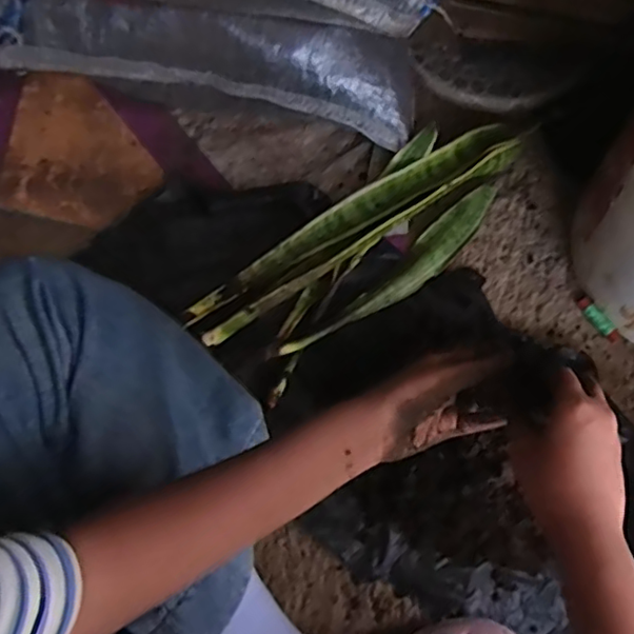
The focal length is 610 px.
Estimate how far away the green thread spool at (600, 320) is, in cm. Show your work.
Endpoints: (578, 297), (616, 340)
Actual size ≈ 6.4 cm
Apparent size = √((616 - 578)² + (340 - 297)²) = 57 px
Distance = focal length · actual size / apparent size = 610 · 6.4 / 57 = 68.5 cm
